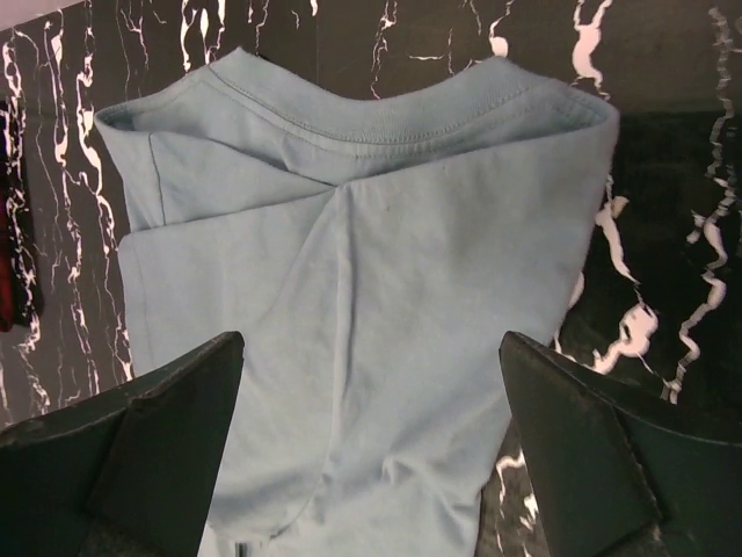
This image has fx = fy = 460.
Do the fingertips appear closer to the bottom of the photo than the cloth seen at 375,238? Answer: yes
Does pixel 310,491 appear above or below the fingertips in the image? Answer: below
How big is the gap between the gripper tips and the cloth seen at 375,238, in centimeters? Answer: 8.4 centimetres
